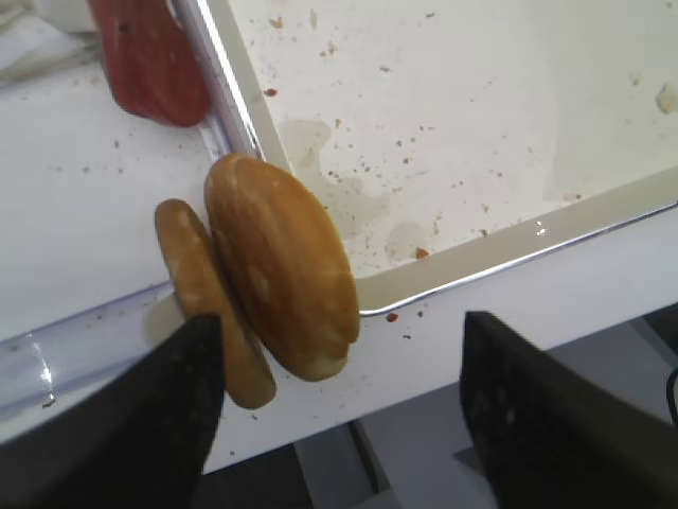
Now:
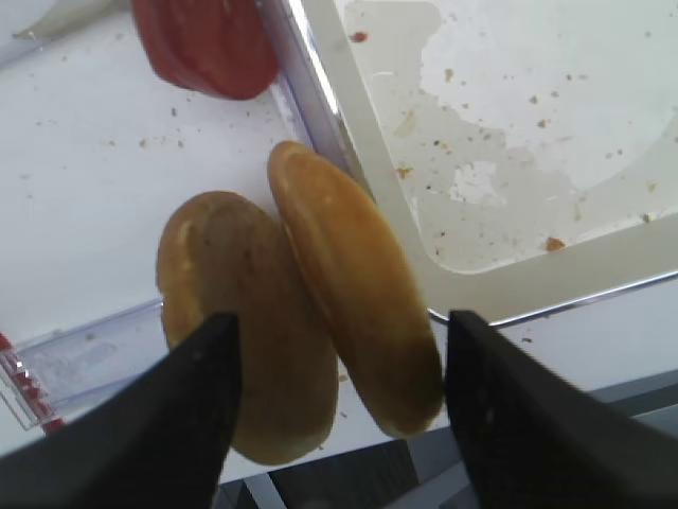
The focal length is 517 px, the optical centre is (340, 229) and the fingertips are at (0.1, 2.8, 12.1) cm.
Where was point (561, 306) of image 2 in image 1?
[430, 293]
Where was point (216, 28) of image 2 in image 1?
[166, 71]
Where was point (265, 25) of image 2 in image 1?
[202, 74]
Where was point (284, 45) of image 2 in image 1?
[214, 94]
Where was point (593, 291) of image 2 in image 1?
[452, 280]
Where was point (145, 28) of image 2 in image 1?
[111, 66]
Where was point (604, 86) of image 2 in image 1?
[445, 135]
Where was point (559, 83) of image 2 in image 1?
[415, 132]
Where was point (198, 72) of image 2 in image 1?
[152, 99]
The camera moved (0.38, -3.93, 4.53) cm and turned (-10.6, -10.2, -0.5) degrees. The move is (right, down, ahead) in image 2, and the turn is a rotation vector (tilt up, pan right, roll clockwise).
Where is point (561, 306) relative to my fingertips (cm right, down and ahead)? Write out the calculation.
Match in image 1: (430, 293)
Lens distortion: small
Without the rotation = (430, 293) rotated by (10.6, 10.2, 0.5) degrees = (528, 199)
Shift in y = 199 - 306 = -107 px
Pixels from centre = 199 - 229 = -30 px
Depth = (focal length * move down - pixels from centre * move ahead) / shift = (517 * (-3.93) - (-30) * 4.53) / (-107) = (-2031.81 - (-135.9)) / (-107) = -1895.91 / (-107) = 17.7 cm
Right of the camera = (x - centre x) * depth / focal length = (561 - 340) * 17.7 / 517 = 7.6 cm
Down from the camera = (y - centre y) * depth / focal length = (306 - 229) * 17.7 / 517 = 2.6 cm
From the fingertips = (right, down, depth) - fingertips = (7.6, 2.6, 17.7) - (0.1, 2.8, 12.1) = (7.5, -0.2, 5.6) cm
If I closed now, would that point be between the fingertips? no
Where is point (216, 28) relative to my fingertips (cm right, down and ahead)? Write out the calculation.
Match in image 1: (166, 71)
Lens distortion: small
Without the rotation = (166, 71) rotated by (10.6, 10.2, 0.5) degrees = (256, -33)
Shift in y = -33 - 28 = -61 px
Pixels from centre = -33 - 229 = -262 px
Depth = (focal length * move down - pixels from centre * move ahead) / shift = (517 * (-3.93) - (-262) * 4.53) / (-61) = (-2031.81 - (-1186.86)) / (-61) = -844.95 / (-61) = 13.9 cm
Right of the camera = (x - centre x) * depth / focal length = (216 - 340) * 13.9 / 517 = -3.3 cm
Down from the camera = (y - centre y) * depth / focal length = (28 - 229) * 13.9 / 517 = -5.4 cm
From the fingertips = (right, down, depth) - fingertips = (-3.3, -5.4, 13.9) - (0.1, 2.8, 12.1) = (-3.4, -8.2, 1.8) cm
If I closed now, would that point be between the fingertips? no
